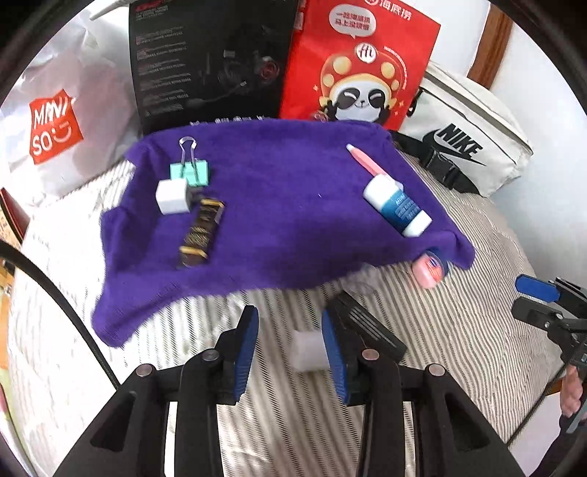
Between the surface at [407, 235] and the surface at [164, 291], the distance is 22.4 cm.
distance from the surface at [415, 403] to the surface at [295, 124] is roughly 31.0 cm
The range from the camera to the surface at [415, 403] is 6.2 cm.
